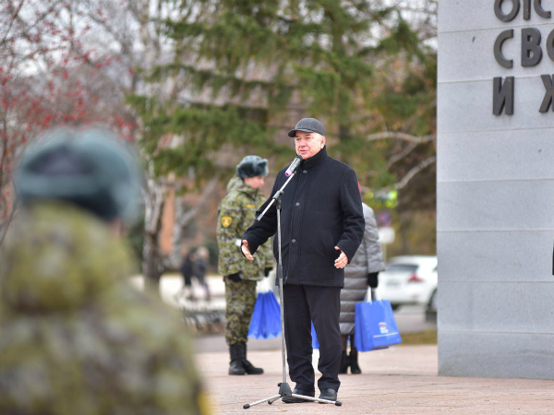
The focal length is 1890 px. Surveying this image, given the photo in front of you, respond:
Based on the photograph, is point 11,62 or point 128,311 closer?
point 128,311

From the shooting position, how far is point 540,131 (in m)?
17.0

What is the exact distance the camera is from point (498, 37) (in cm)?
1737

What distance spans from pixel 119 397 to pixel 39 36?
23.8 m

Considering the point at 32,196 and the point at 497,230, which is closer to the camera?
the point at 32,196

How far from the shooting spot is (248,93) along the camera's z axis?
3522 cm

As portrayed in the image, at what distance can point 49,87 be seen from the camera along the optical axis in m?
31.5

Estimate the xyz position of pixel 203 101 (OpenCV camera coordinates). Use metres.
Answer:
(-1.39, -2.01, 35.87)

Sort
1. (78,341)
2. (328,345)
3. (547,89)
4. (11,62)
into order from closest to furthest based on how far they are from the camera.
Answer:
(78,341) < (328,345) < (547,89) < (11,62)

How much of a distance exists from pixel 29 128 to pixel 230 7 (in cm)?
628

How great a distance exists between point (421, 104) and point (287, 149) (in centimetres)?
408

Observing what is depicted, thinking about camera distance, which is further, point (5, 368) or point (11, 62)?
point (11, 62)

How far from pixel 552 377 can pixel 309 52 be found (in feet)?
57.4

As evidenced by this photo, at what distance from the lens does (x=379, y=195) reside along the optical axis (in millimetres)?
35312

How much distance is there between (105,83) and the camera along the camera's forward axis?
48219 mm

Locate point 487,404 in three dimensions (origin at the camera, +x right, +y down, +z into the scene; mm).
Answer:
(1473, 1382, 13242)

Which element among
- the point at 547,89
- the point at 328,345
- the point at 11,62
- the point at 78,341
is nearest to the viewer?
the point at 78,341

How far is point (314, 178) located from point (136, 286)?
9.30m

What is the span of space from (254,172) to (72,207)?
13690 millimetres

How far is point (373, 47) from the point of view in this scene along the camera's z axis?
34875 millimetres

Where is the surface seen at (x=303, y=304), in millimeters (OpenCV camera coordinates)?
(188, 697, 13508)

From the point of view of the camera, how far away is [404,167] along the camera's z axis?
41812 millimetres

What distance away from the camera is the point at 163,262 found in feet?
150
